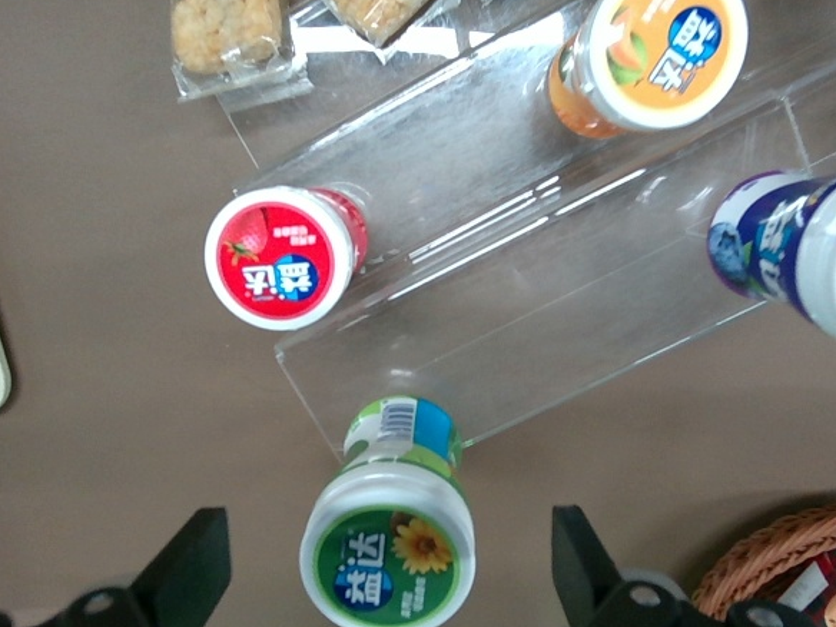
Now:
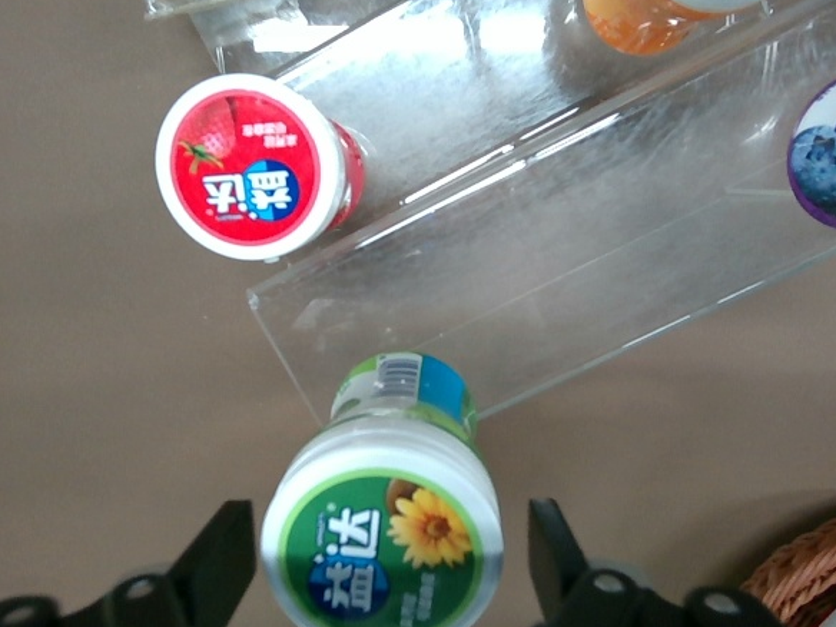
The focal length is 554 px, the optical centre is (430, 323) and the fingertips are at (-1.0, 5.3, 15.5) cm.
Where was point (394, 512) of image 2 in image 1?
[396, 534]
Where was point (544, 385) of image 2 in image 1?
[519, 419]
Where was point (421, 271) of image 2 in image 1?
[415, 330]
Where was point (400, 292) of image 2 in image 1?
[398, 346]
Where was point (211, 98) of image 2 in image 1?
[248, 208]
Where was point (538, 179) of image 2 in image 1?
[510, 259]
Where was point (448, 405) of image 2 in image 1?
[437, 445]
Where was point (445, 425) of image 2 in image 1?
[433, 467]
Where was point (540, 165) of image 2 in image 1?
[511, 247]
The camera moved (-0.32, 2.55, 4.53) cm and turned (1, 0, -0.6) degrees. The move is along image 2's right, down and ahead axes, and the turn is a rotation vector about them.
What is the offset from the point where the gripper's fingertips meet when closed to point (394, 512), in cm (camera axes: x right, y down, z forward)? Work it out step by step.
In image 1: (396, 534)
Lens distortion: small
Without the rotation = (396, 534) rotated by (-1, 0, 0.6) degrees = (393, 545)
Disparity in y = 545 - 512 = 33 px
Pixels from centre = 545 - 323 = 222 px
Depth = (focal length * move down - pixels from centre * move ahead) / disparity = (554 * 2.55 - 222 * 4.53) / 33 = (1412.7 - 1005.66) / 33 = 407.04 / 33 = 12.3 cm
Right of the camera = (x - centre x) * depth / focal length = (394 - 430) * 12.3 / 554 = -0.8 cm
Down from the camera = (y - centre y) * depth / focal length = (512 - 323) * 12.3 / 554 = 4.2 cm
From the fingertips = (right, down, depth) - fingertips = (-0.8, 4.2, 12.3) - (-1.0, 5.3, 15.5) = (0.2, -1.1, -3.2) cm
If I closed now, would that point be between the fingertips? maybe
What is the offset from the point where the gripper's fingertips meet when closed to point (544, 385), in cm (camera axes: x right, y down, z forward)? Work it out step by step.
In image 1: (519, 419)
Lens distortion: small
Without the rotation = (519, 419) rotated by (-1, 0, 0.6) degrees = (518, 430)
Disparity in y = 430 - 385 = 45 px
Pixels from centre = 430 - 323 = 107 px
Depth = (focal length * move down - pixels from centre * move ahead) / disparity = (554 * 2.55 - 107 * 4.53) / 45 = (1412.7 - 484.71) / 45 = 927.99 / 45 = 20.6 cm
Right of the camera = (x - centre x) * depth / focal length = (544 - 430) * 20.6 / 554 = 4.2 cm
Down from the camera = (y - centre y) * depth / focal length = (385 - 323) * 20.6 / 554 = 2.3 cm
From the fingertips = (right, down, depth) - fingertips = (4.2, 2.3, 20.6) - (-1.0, 5.3, 15.5) = (5.2, -3.0, 5.1) cm
If I closed now, would that point be between the fingertips? no
